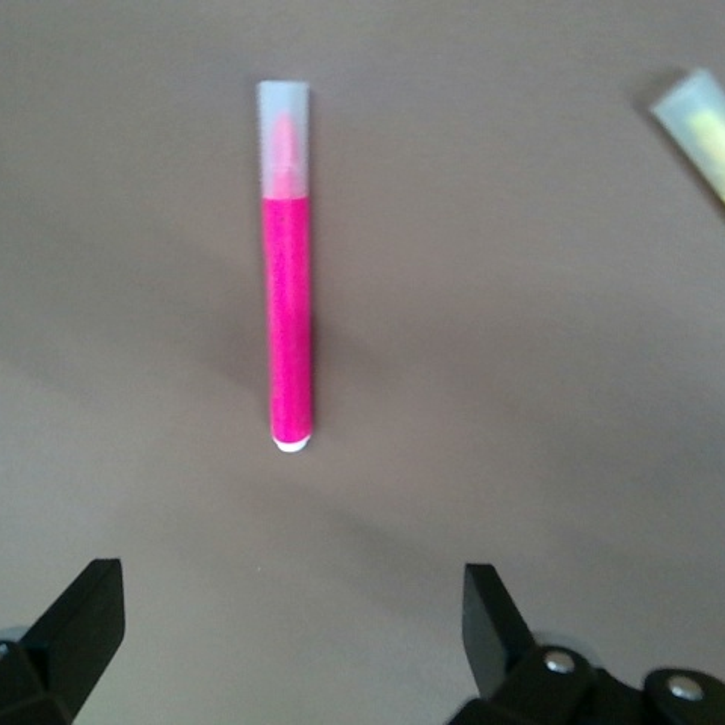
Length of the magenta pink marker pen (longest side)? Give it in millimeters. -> 133
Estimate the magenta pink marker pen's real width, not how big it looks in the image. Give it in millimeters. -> 16
